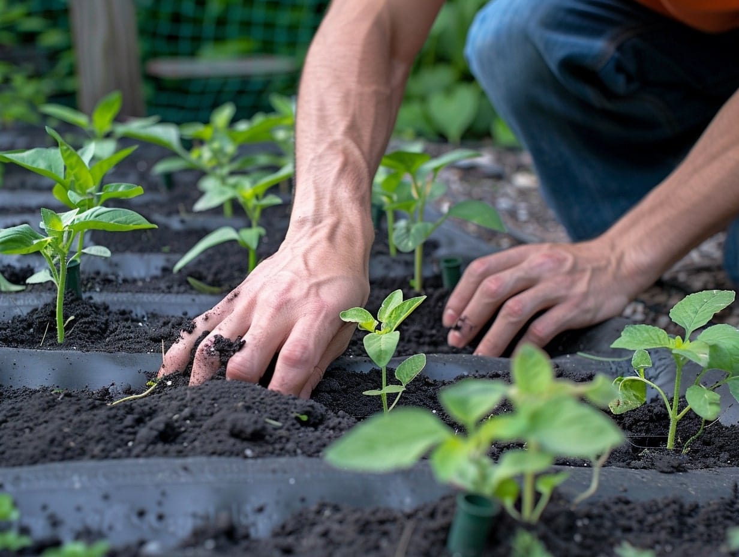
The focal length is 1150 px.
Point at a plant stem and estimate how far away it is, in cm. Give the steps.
Pixel: (675, 403)
Edge pixels: (670, 448), (680, 356)
Size in the image = sqrt((680 - 670)**2 + (448 - 356)**2) = 93 px
Actual size ~ 7.5 cm
Depth = focal length * actual size / size in the image = 1150 * 7.5 / 93 = 92.7 cm
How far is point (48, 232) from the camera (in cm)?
97.2
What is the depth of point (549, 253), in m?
1.201
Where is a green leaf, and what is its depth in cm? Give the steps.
Pixel: (388, 441)
Edge pixels: (326, 458), (444, 425)
Size in the image = sqrt((444 - 326)**2 + (458 - 425)**2) = 123 px
Actual size ~ 7.0 cm
Depth = focal length * actual size / size in the image = 1150 * 7.0 / 123 = 65.4 cm
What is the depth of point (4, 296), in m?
1.159
